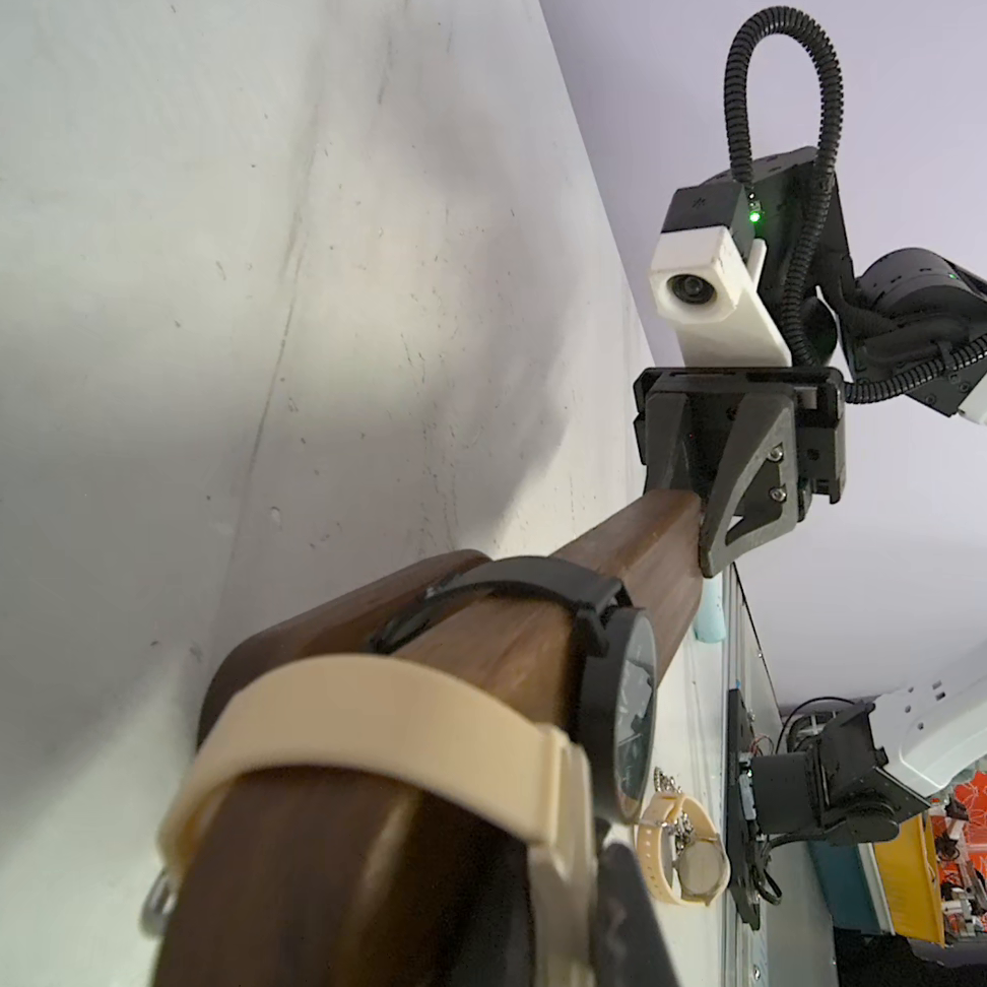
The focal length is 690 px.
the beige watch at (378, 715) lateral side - left
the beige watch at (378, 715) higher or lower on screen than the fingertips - higher
